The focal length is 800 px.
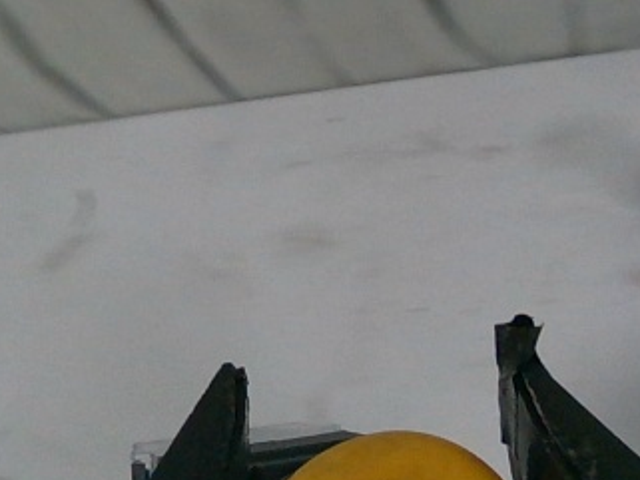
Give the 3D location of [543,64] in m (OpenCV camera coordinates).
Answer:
(0.128, -0.101, 0.457)

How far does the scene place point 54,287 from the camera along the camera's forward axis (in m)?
0.493

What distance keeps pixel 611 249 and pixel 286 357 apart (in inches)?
6.33

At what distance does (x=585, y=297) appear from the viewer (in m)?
0.358

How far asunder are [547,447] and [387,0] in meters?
0.371

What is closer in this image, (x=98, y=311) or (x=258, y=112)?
(x=98, y=311)

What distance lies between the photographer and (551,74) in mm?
451

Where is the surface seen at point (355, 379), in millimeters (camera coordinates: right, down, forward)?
(16, 64, 374)

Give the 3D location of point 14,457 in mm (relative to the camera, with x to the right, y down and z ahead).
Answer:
(-162, 115, 418)

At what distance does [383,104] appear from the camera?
48.6 cm

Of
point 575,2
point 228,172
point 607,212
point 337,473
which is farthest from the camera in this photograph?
point 228,172

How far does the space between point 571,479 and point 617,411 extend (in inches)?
10.33

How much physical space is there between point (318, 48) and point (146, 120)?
0.162 metres

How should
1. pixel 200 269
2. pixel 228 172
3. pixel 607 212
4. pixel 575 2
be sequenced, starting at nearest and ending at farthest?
pixel 607 212 → pixel 575 2 → pixel 200 269 → pixel 228 172

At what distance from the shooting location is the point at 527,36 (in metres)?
0.440

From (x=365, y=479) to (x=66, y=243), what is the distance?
0.469 m

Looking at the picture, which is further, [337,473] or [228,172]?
[228,172]

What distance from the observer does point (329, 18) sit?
0.444 m

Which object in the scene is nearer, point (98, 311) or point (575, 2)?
point (575, 2)

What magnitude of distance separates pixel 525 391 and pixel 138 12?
433 millimetres

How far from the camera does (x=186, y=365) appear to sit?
0.416 metres

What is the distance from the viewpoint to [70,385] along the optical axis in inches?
17.16

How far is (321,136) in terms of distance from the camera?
1.609 ft
